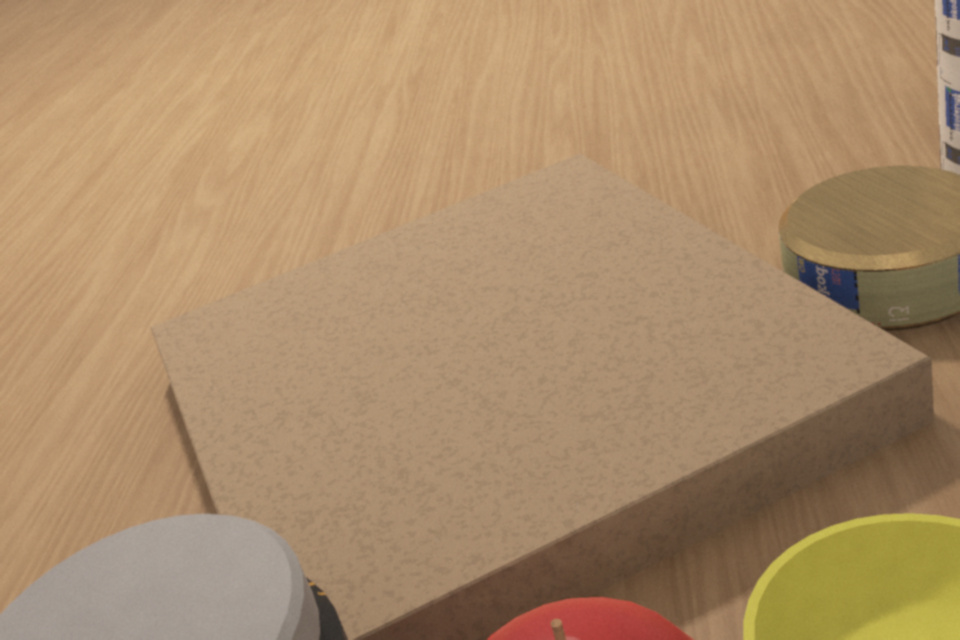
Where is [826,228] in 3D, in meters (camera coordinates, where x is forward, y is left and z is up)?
(0.461, -0.141, 0.037)

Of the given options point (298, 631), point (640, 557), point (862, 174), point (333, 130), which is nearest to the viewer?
point (298, 631)

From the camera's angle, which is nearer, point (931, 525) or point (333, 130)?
point (931, 525)

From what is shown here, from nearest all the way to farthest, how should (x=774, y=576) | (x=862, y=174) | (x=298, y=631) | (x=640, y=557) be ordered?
(x=298, y=631) → (x=774, y=576) → (x=640, y=557) → (x=862, y=174)

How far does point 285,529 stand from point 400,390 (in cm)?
8.0

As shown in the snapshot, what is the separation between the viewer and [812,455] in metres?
0.382

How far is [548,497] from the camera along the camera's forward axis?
1.214ft

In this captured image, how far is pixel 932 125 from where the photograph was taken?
1.953ft

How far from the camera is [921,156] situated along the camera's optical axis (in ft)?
1.868

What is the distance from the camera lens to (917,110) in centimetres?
61.5

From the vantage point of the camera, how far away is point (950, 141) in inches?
20.26

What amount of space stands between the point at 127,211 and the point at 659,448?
507 mm

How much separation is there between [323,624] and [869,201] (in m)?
0.319

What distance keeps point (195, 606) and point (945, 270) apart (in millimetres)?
317

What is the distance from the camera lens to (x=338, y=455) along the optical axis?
0.418m

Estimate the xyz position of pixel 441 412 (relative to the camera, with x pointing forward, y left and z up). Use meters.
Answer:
(0.426, 0.014, -0.035)

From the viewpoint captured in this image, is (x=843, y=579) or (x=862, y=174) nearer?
(x=843, y=579)

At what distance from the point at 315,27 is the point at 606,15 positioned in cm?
31.4

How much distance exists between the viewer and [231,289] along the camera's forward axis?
628 mm

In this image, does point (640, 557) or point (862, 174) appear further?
point (862, 174)

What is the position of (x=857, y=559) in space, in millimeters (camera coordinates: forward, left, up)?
(336, -112, -71)

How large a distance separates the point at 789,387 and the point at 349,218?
34.7cm

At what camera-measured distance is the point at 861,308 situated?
17.57 inches
